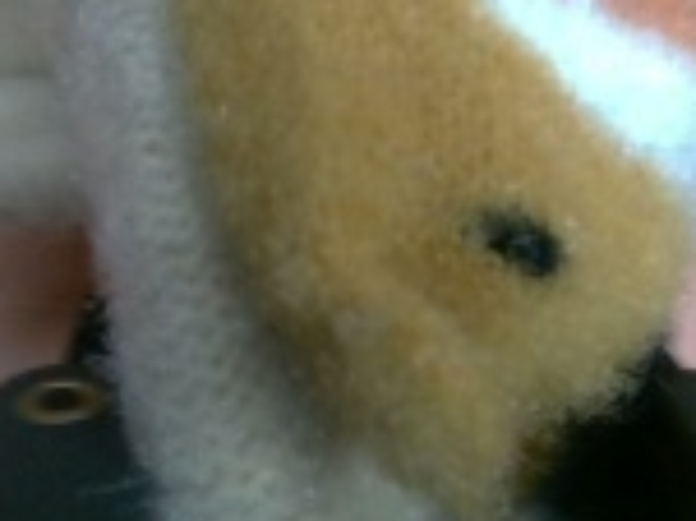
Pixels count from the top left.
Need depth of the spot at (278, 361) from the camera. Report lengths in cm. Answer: 7.1 centimeters.
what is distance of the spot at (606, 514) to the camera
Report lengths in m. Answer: 0.079 meters.
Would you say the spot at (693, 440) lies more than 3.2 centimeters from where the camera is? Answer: Yes.
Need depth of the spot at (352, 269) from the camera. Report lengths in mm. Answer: 69 millimeters.
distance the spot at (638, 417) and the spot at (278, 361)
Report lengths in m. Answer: 0.029 meters.
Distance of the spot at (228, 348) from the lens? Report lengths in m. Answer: 0.071 meters.
